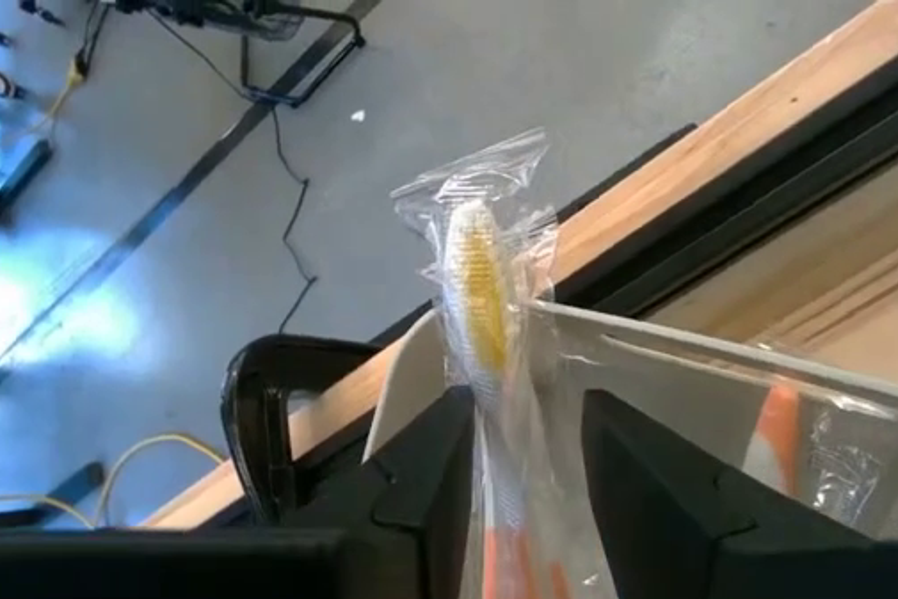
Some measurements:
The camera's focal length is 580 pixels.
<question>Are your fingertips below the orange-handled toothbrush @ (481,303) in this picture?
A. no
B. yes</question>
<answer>B</answer>
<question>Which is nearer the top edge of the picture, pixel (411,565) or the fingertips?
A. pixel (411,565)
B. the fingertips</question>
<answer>B</answer>
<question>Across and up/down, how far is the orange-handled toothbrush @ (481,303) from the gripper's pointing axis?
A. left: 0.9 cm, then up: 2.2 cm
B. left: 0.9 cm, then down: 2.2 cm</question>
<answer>A</answer>
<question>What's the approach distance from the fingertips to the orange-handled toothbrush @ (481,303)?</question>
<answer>0.7 cm</answer>
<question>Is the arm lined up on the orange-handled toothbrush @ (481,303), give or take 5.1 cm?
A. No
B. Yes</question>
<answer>B</answer>
